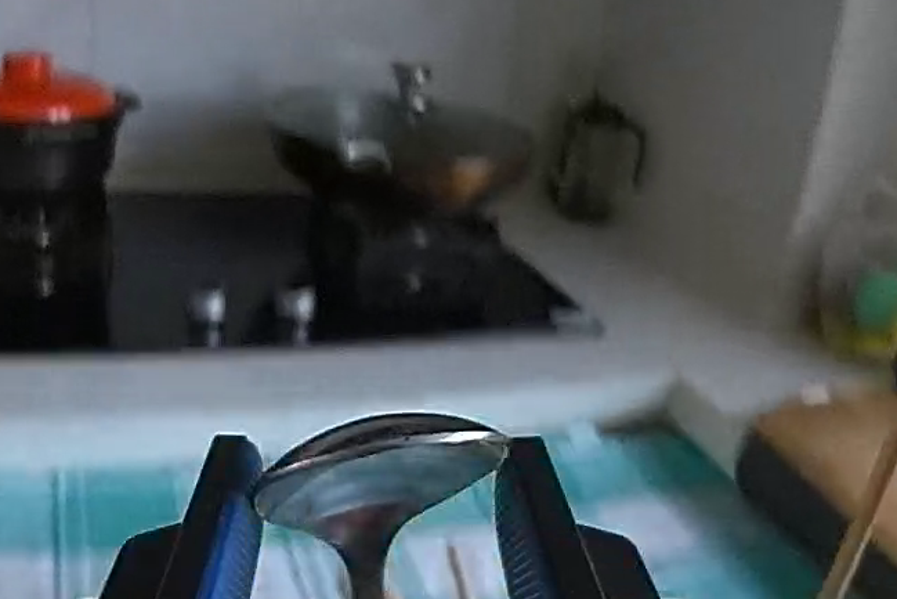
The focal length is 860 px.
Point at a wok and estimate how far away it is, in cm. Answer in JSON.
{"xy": [407, 150], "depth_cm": 88.2}
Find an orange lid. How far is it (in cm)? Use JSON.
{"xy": [31, 87], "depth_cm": 80.8}
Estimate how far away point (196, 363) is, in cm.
74.8
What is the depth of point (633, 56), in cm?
124.9
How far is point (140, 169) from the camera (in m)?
1.17
